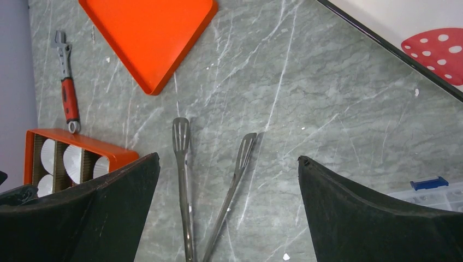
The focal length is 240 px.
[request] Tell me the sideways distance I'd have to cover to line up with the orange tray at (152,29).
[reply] 6.0 inches to the left
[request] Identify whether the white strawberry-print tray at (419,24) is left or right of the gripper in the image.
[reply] right
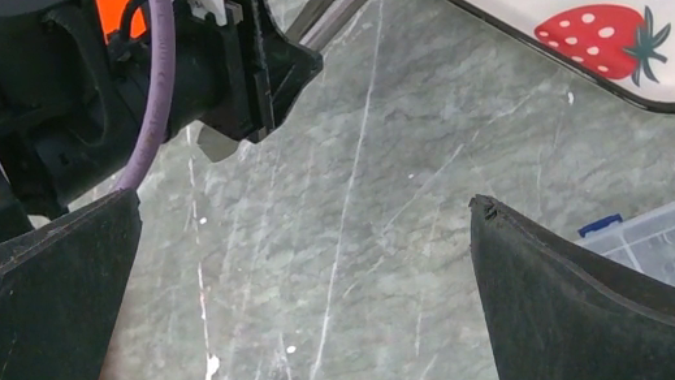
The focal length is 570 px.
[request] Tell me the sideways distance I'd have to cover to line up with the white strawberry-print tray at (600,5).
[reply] 8.0 inches to the right
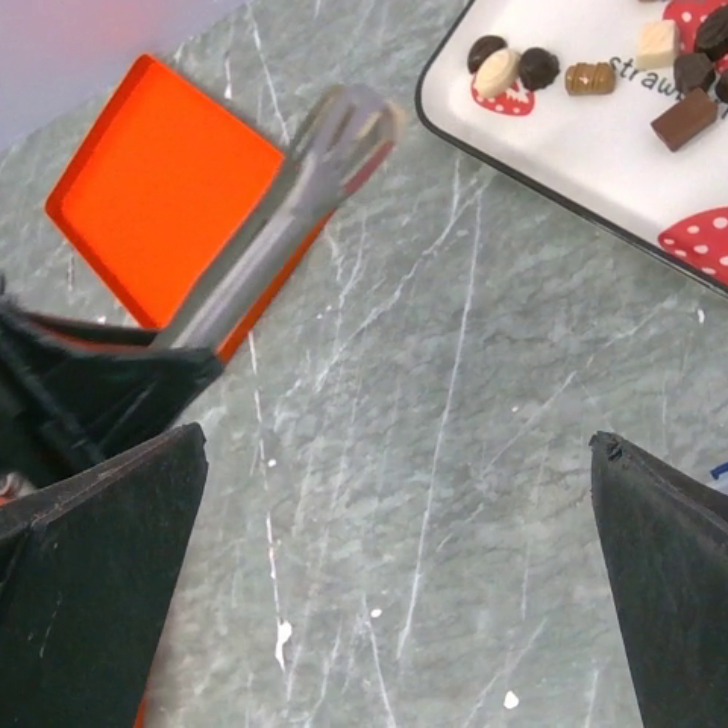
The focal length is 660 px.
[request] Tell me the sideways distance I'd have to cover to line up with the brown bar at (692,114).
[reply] 6.9 inches to the right
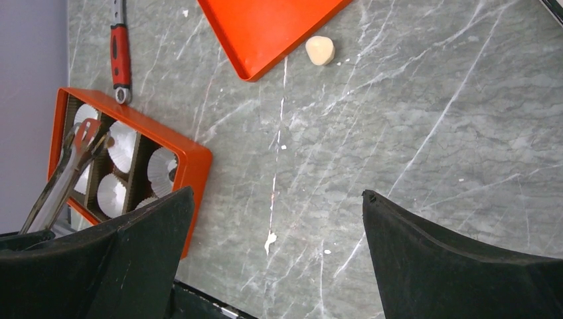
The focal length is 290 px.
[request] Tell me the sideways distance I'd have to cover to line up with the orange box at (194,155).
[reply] 4.9 inches to the left
